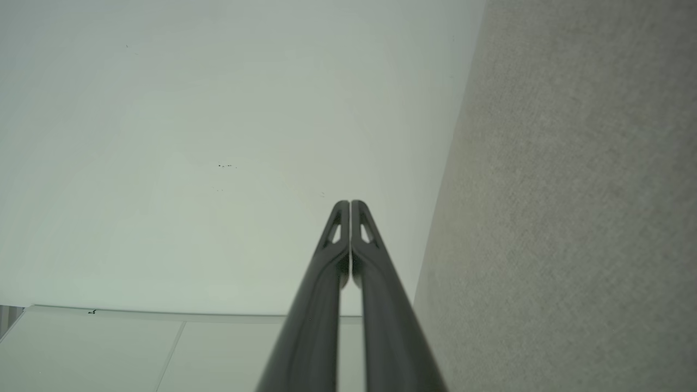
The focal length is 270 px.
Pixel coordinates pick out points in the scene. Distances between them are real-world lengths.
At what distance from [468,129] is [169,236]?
3.069 ft

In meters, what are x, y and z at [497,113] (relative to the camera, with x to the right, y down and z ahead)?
(0.144, -0.075, 0.250)

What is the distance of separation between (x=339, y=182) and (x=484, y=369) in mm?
516

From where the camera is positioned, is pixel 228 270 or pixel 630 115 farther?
pixel 228 270

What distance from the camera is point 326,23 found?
498mm

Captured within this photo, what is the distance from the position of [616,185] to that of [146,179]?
3.032ft

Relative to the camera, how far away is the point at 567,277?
0.554 feet

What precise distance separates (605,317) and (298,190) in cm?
66.0

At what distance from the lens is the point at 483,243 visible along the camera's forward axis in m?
0.279

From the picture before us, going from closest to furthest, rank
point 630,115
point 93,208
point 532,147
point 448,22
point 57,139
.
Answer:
point 630,115 → point 532,147 → point 448,22 → point 57,139 → point 93,208

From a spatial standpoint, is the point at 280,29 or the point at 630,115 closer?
the point at 630,115

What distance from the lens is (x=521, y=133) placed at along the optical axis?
21.5 centimetres

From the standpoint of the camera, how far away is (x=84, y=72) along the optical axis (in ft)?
1.873

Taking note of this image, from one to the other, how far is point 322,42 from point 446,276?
48.0cm

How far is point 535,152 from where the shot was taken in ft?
0.651

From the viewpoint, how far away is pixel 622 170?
133mm

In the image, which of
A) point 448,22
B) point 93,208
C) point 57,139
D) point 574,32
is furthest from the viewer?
point 93,208

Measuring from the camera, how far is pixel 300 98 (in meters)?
0.587

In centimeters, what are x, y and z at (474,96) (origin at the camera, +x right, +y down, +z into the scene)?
(14.9, -11.2, 30.7)

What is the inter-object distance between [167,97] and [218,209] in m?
0.331

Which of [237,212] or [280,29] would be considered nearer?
[280,29]

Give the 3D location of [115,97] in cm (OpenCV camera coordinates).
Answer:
(-54.4, -22.2, 60.3)

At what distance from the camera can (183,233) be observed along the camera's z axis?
0.849m
